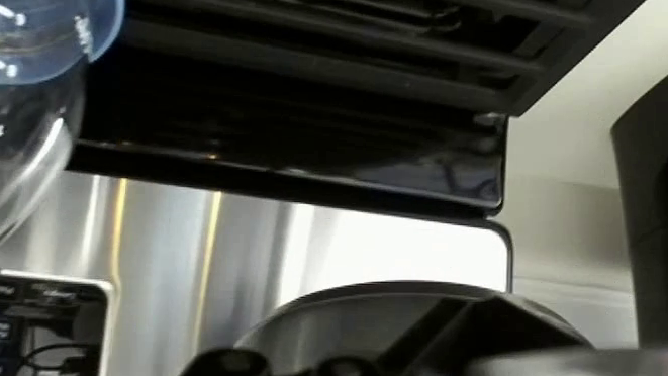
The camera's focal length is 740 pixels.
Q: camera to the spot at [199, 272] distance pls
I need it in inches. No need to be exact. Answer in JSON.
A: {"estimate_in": 17}
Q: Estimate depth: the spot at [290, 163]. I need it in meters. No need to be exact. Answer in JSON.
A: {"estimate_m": 0.48}
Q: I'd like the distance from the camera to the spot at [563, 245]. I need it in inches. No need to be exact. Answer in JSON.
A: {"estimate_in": 26}
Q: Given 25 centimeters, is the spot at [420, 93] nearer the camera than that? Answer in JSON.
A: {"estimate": false}
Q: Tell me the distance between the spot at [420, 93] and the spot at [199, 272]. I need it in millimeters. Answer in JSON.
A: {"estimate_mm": 181}
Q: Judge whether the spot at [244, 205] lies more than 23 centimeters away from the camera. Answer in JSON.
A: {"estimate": true}
